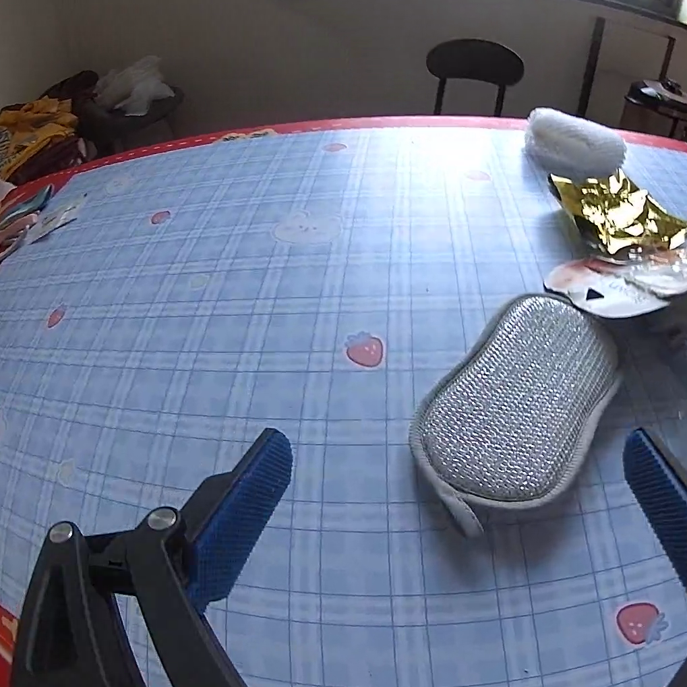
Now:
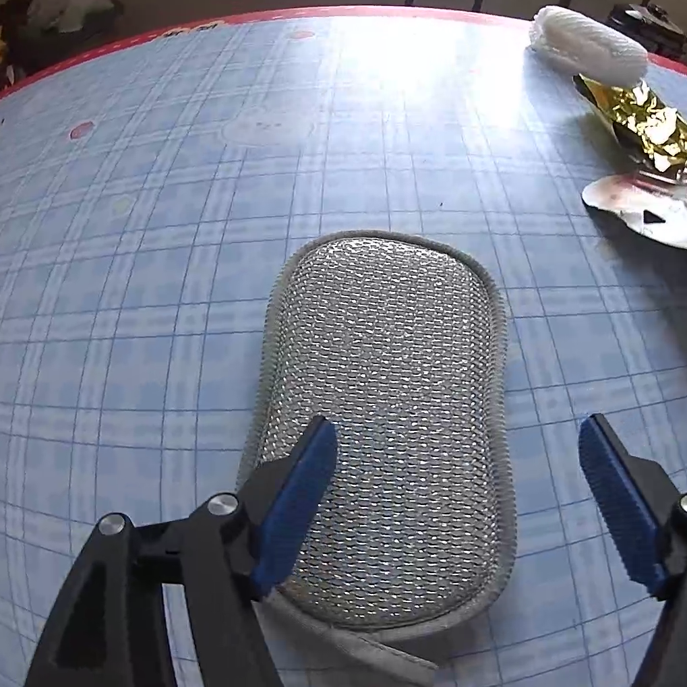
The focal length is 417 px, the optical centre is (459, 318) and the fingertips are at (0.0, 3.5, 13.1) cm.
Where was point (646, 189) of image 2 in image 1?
[597, 270]
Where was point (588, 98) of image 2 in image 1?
[556, 196]
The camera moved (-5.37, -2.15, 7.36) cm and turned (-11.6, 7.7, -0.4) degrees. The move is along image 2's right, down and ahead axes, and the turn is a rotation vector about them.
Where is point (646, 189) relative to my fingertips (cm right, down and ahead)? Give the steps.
Same point in image 1: (597, 270)
Lens distortion: too large to triangulate
Depth by eye ≈ 23.8 cm
Right of the camera ≈ 12.0 cm
Down from the camera ≈ -8.3 cm
Offset = (right, down, depth) - fingertips = (12.0, -8.3, 23.8) - (0.0, 3.5, 13.1) = (12.0, -11.8, 10.7) cm
Between the fingers? no
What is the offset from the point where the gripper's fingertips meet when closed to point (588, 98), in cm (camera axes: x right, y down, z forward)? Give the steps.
Same point in image 1: (556, 196)
Lens distortion: too large to triangulate
Depth by eye ≈ 26.5 cm
Right of the camera ≈ 9.5 cm
Down from the camera ≈ -16.1 cm
Offset = (right, down, depth) - fingertips = (9.5, -16.1, 26.5) - (0.0, 3.5, 13.1) = (9.5, -19.6, 13.4) cm
Between the fingers? no
